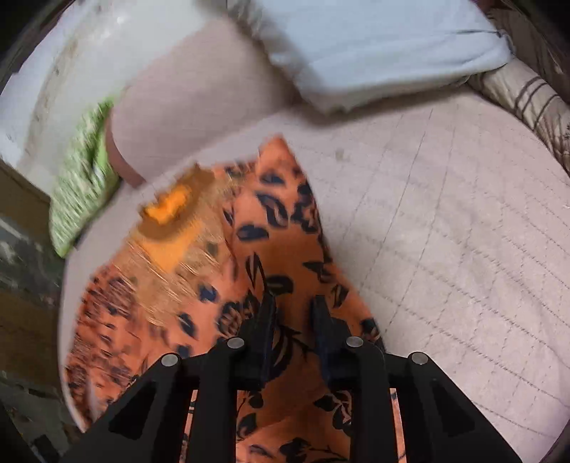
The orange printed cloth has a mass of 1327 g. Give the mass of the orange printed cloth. The orange printed cloth has a mass of 1327 g.
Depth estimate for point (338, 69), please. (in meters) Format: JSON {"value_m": 0.162}
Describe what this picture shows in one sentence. A dark two-fingered gripper is held over a crumpled orange cloth with a dark leafy print, lying on a pale quilted surface with several cushions or pillows around it.
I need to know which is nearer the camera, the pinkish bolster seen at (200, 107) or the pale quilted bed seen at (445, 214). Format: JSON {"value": "pale quilted bed"}
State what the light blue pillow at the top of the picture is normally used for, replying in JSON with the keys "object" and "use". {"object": "light blue pillow", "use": "supporting the head or body while resting"}
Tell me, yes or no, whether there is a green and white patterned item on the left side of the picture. Yes, there is a green and white patterned item on the left side.
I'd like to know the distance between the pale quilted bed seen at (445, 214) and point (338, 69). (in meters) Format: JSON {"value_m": 0.169}
